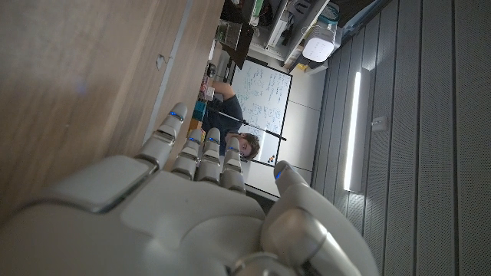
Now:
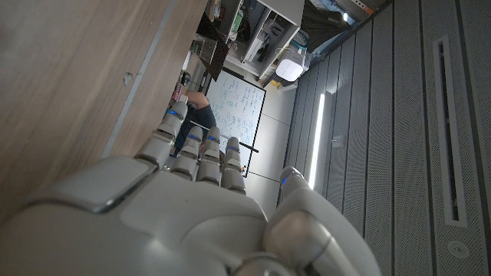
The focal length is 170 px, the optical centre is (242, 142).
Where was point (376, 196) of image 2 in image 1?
[431, 184]
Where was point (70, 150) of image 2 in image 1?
[113, 136]
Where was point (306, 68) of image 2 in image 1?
[337, 45]
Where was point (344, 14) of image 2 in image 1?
out of view
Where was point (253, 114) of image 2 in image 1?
[279, 102]
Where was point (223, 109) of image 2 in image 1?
[248, 99]
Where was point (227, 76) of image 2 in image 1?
[250, 64]
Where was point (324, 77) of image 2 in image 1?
[360, 52]
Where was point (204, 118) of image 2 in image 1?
[231, 109]
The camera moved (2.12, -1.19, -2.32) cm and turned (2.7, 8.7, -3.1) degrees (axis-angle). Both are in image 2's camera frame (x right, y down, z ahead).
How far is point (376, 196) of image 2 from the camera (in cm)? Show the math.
Match in image 1: (431, 184)
Lens distortion: small
Corrected for the turn = (431, 184) rotated by (-2.7, -8.7, 3.1) degrees = (381, 195)
Shift in x = 381 − 376 = 5 px, too small to triangulate
Estimated depth ≈ 130.7 cm
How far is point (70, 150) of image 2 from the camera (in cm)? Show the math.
Match in image 1: (113, 136)
Lens distortion: small
Corrected for the turn = (113, 136) rotated by (-2.7, -8.7, 3.1) degrees = (67, 135)
Shift in y = 135 − 150 = -15 px
Pixels from centre = 135 − 142 = -7 px
Depth = (focal length × move down − pixels from centre × move ahead) ÷ shift = (170 × (-1.19) − (-7) × (-2.32)) ÷ (-15) = (-202.3 − 16.24) ÷ (-15) = -218.54 ÷ (-15) = 14.6 cm
